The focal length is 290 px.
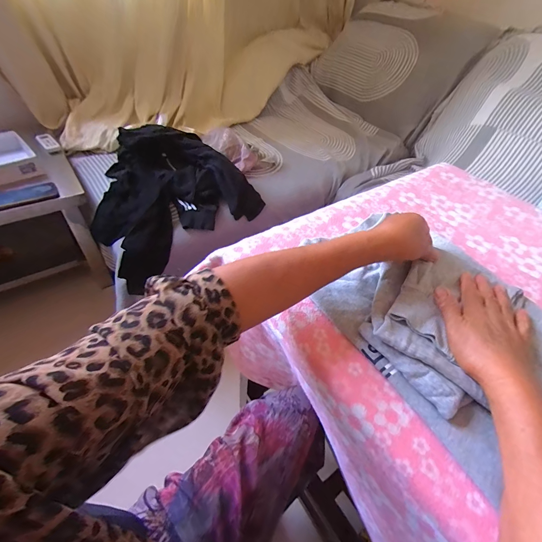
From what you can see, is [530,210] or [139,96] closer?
[530,210]

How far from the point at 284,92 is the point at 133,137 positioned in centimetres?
102.1

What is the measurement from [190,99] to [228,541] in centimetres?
152.5

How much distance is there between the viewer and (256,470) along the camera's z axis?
0.447m

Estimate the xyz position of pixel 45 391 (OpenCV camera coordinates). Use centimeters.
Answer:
(-13.0, 7.0, 17.0)

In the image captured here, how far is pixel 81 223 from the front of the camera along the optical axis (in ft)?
3.792

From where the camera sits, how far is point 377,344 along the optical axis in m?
0.333

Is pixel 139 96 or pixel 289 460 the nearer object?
pixel 289 460

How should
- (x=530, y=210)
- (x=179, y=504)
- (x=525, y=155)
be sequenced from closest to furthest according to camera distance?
(x=179, y=504) < (x=530, y=210) < (x=525, y=155)

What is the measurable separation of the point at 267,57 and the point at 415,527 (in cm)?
194.4

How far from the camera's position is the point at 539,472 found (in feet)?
0.744

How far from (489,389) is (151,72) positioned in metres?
1.608

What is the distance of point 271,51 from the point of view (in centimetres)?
162.1

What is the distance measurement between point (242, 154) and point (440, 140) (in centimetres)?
88.0

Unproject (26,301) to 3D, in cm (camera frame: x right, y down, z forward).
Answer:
(-98.6, 12.4, 118.7)

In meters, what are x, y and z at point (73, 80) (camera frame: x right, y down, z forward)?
(-0.978, -0.942, 1.457)

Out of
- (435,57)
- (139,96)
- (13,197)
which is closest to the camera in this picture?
(13,197)

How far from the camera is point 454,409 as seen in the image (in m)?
0.288

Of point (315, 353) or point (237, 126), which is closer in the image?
point (315, 353)

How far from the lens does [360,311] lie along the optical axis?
0.376m

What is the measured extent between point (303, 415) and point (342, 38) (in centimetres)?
204.4

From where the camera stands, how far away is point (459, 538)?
0.248m

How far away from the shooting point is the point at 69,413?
172 millimetres
